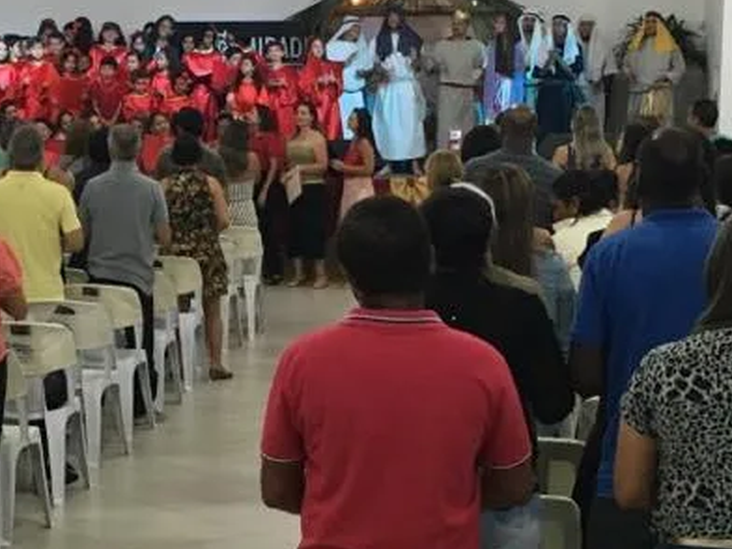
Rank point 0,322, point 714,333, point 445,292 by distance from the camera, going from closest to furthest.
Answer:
point 714,333 → point 445,292 → point 0,322

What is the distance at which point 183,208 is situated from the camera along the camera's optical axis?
30.6ft

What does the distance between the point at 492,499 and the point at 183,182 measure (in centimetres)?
617

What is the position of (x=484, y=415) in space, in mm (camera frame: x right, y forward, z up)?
(201, 3185, -240)

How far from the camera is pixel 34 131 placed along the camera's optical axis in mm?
7501

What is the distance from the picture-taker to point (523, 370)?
397 cm

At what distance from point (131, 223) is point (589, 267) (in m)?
4.48

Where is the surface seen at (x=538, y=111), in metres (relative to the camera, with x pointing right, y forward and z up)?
(1.46, 16.01, 1.38)

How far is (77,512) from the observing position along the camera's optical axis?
23.6 feet

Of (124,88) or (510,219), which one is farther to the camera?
(124,88)

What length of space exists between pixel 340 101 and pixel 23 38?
2.78 meters

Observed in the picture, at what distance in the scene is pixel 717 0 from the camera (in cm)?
1544

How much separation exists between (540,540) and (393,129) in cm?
1201

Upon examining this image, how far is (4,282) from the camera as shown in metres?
6.01

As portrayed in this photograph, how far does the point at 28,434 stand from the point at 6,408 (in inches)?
5.2

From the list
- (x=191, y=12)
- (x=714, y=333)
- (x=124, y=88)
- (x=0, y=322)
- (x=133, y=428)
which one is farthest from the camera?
(x=191, y=12)

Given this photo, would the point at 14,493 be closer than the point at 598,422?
No

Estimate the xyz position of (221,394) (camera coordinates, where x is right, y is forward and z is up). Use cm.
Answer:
(-75, 963, -62)

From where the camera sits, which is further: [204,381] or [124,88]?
[124,88]

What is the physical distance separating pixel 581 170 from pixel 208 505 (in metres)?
1.96

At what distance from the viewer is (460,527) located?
10.5 ft

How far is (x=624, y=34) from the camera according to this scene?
1671 cm

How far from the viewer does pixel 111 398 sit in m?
9.13
